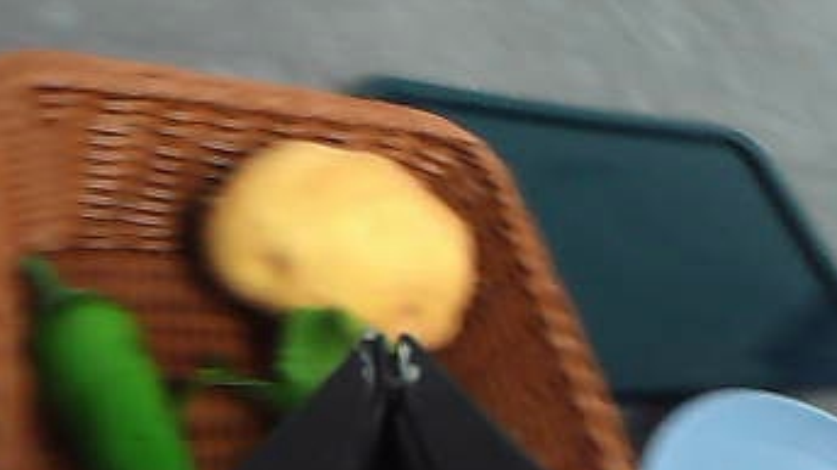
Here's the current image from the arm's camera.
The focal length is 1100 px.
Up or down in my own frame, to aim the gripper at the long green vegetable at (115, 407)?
down
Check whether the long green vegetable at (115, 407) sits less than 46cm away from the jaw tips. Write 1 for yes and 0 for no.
1
